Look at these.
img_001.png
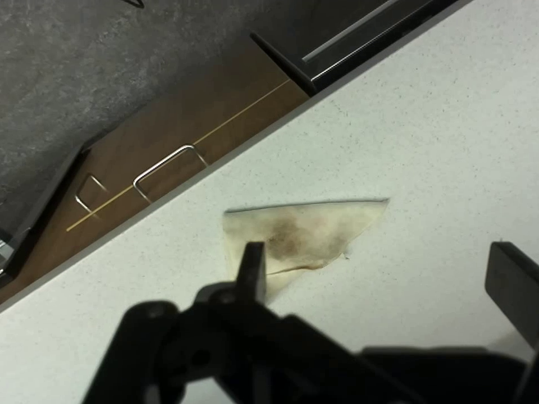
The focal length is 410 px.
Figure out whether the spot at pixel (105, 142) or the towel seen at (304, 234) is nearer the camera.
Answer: Of the two, the towel seen at (304, 234) and the spot at pixel (105, 142), the one nearest the camera is the towel seen at (304, 234).
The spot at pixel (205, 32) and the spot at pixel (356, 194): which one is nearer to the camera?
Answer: Comparing how far the spot at pixel (205, 32) and the spot at pixel (356, 194) are from the camera, the nearer is the spot at pixel (356, 194).
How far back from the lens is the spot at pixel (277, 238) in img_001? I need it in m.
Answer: The picture puts the spot at pixel (277, 238) in img_001 at a depth of 0.519 m.
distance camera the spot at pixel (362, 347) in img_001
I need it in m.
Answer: In camera coordinates, the spot at pixel (362, 347) in img_001 has a depth of 0.682 m.
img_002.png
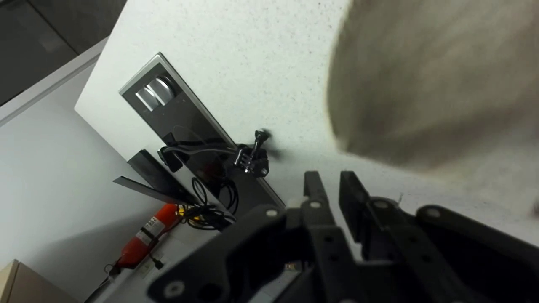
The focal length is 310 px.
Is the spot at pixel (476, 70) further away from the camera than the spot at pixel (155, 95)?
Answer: No
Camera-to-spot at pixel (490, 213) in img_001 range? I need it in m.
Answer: The estimated depth of the spot at pixel (490, 213) in img_001 from the camera is 0.583 m.
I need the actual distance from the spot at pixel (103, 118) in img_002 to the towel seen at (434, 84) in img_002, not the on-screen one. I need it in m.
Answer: Going straight from the spot at pixel (103, 118) in img_002 to the towel seen at (434, 84) in img_002 covers 1.039 m.
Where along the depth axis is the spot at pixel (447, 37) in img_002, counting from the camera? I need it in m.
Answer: Along the camera's viewing axis, the spot at pixel (447, 37) in img_002 is 0.188 m out.
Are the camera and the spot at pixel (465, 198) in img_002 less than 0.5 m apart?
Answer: Yes
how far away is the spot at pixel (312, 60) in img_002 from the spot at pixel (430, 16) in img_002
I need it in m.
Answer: Between the spot at pixel (430, 16) in img_002 and the spot at pixel (312, 60) in img_002, the distance is 0.104 m.
